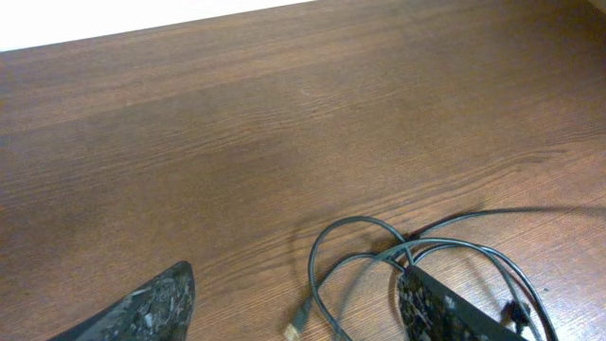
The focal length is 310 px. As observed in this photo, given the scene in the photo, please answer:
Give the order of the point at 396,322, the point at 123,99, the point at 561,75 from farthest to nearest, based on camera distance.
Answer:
the point at 561,75
the point at 123,99
the point at 396,322

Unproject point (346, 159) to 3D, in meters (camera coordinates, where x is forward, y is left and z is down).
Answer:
(0.405, -0.056, -0.015)

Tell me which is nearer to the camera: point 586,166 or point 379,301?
point 379,301

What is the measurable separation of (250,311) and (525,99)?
0.526m

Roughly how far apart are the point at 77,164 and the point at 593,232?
652 millimetres

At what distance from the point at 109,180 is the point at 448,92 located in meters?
0.494

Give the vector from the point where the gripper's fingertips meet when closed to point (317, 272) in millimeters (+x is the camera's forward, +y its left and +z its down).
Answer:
(238, -16, 76)

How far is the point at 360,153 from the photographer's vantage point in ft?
1.350

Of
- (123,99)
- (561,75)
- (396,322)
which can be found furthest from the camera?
(561,75)

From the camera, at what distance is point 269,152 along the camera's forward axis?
397 millimetres

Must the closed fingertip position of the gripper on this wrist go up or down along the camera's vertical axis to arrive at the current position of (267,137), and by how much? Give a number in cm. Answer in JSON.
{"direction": "up", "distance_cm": 7.8}

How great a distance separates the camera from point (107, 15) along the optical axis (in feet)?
1.445

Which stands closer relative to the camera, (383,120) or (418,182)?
(418,182)

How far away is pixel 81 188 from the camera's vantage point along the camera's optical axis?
0.348 metres

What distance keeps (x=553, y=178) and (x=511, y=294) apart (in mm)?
193

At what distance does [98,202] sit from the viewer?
0.342 metres

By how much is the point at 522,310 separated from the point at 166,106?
19.51 inches

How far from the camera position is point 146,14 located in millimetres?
462

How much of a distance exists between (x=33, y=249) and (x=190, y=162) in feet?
0.584

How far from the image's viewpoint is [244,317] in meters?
0.305

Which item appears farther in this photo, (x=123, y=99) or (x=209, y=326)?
(x=123, y=99)

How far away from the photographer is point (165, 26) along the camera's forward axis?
1.585 ft

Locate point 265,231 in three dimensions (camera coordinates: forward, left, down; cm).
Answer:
(34.8, 4.3, 6.8)

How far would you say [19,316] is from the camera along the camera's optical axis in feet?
0.932

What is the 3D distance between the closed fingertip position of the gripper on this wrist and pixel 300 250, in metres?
0.253

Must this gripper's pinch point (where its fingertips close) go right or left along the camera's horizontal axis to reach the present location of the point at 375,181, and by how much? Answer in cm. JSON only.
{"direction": "right", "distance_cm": 9.3}

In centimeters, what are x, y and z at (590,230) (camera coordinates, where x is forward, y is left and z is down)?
(39.7, -37.4, 7.8)
